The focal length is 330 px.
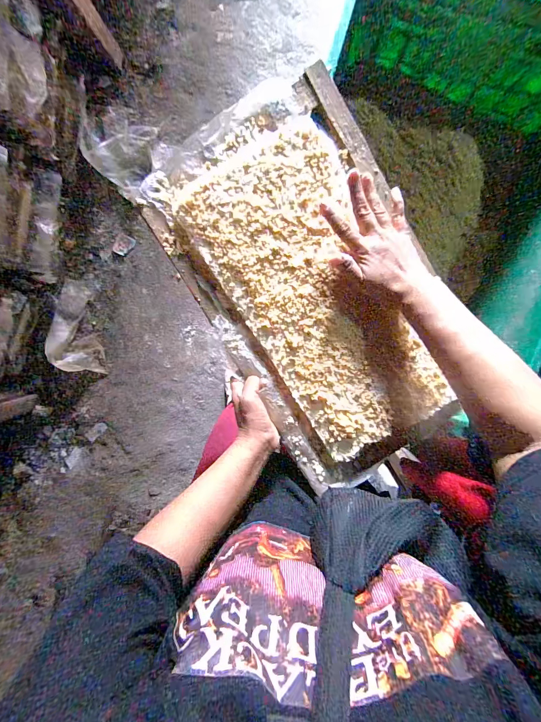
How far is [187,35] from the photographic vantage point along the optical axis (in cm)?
118.8

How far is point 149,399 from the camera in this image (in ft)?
4.49

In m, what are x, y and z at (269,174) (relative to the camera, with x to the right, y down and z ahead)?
(-0.002, -0.249, 0.443)

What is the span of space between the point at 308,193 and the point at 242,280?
0.14m

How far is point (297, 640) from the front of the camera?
0.680ft

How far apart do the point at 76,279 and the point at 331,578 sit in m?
1.40

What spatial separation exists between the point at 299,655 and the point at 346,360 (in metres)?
0.33

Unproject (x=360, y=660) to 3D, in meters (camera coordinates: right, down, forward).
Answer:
(0.054, 0.180, 0.198)

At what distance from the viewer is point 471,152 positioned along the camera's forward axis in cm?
62.0

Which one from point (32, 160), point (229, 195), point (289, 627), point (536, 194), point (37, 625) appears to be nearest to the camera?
point (289, 627)

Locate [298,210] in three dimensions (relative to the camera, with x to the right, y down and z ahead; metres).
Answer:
(0.037, -0.203, 0.447)

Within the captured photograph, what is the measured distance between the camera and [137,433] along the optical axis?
1.38m

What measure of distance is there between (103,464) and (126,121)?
4.365 ft

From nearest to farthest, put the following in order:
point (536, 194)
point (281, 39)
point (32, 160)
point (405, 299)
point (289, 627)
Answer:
point (289, 627)
point (405, 299)
point (536, 194)
point (32, 160)
point (281, 39)

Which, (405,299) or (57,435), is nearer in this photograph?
(405,299)

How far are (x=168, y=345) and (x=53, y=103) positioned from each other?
826 mm

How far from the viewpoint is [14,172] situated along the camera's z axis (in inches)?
37.88

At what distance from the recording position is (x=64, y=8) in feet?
3.00

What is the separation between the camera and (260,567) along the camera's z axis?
0.26 meters

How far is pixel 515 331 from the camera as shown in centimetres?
55.5

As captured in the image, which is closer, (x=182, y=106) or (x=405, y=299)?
(x=405, y=299)

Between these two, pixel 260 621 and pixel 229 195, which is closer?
pixel 260 621

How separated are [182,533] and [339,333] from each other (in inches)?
12.34
